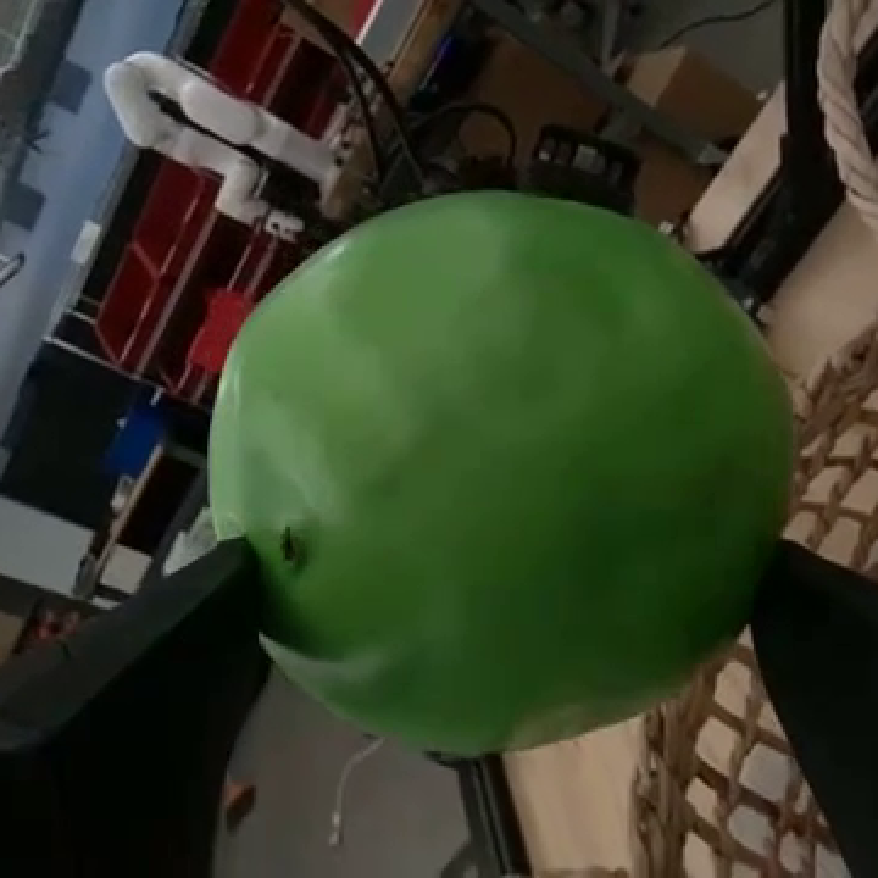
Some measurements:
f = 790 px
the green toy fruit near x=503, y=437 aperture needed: 2.6 inches.
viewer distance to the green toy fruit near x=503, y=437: 3.4 inches.
